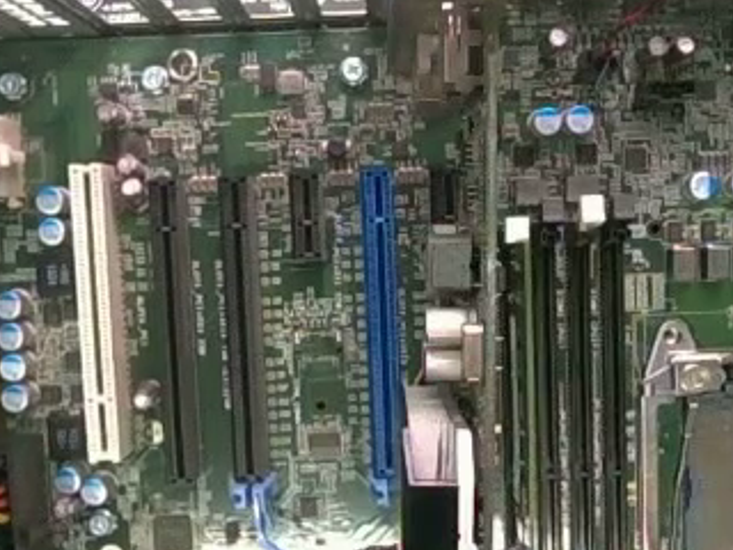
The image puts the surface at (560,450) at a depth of 10.6 in.
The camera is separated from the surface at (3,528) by 9.9 in.
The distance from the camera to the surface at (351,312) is 10.7 in.
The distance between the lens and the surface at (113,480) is 10.8 in.
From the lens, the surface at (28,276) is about 10.7 in away.
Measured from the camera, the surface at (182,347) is 10.6 in away.
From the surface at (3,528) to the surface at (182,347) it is 2.7 in.
